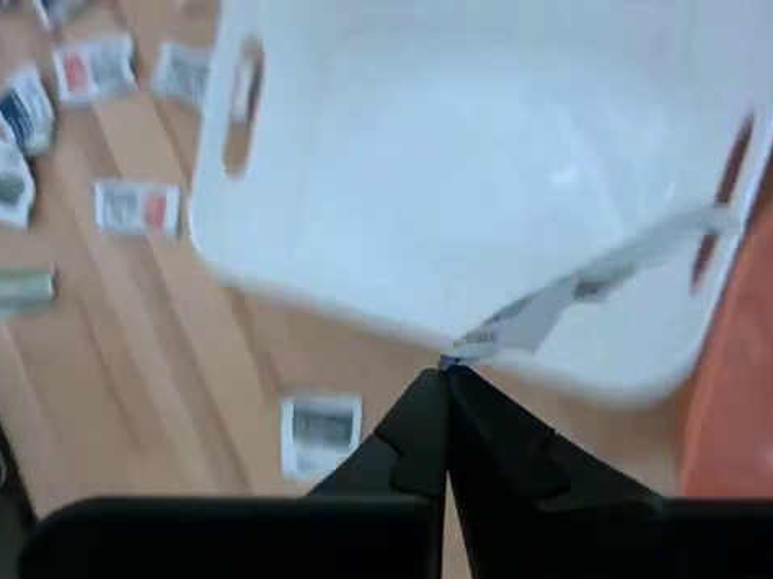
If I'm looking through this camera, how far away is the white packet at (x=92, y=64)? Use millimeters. 328 millimeters
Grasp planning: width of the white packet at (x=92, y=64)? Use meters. 0.036 meters
